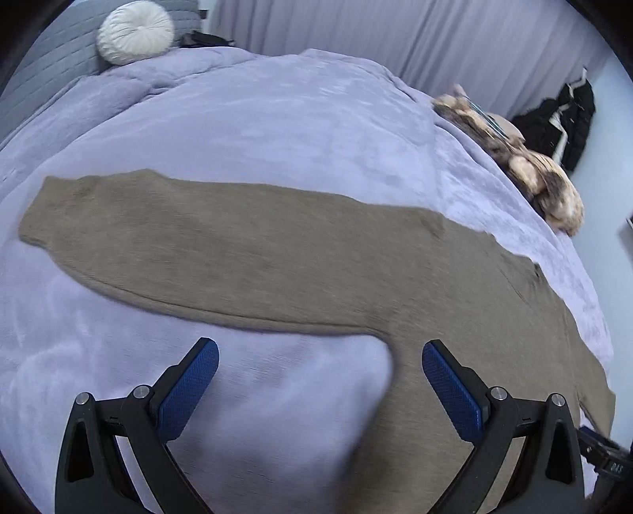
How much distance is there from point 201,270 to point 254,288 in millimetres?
39

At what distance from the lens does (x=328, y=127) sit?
1.005 ft

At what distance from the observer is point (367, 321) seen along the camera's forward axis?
6.57 inches

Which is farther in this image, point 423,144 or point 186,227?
point 423,144

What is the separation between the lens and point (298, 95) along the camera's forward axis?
0.361 m

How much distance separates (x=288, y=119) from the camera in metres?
0.289

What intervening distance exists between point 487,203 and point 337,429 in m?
0.420

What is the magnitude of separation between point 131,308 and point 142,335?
2.1 centimetres

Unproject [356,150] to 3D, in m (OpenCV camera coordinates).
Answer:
(0.050, -0.158, 0.295)

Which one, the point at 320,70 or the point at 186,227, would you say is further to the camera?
the point at 320,70

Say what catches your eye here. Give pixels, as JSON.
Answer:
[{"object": "round white cushion", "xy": [134, 31]}, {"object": "grey quilted headboard", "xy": [52, 59]}]

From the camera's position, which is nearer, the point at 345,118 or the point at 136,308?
the point at 136,308

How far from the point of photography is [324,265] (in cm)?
18.2

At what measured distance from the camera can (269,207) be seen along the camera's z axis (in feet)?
0.643

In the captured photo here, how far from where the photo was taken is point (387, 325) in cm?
16.8

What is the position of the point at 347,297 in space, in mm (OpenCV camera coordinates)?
(20, 20, 173)

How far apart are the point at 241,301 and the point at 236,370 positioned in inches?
1.74

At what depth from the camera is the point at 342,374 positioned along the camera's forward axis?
0.149 meters
